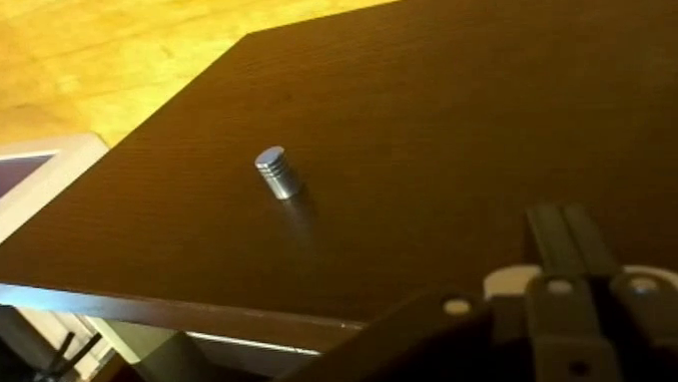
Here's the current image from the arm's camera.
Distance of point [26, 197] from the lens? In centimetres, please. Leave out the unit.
252
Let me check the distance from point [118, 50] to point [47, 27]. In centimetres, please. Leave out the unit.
29
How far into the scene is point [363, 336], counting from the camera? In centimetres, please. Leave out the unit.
11
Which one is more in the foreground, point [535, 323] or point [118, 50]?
point [535, 323]
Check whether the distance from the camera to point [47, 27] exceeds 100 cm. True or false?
True.
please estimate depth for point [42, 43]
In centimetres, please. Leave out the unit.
237
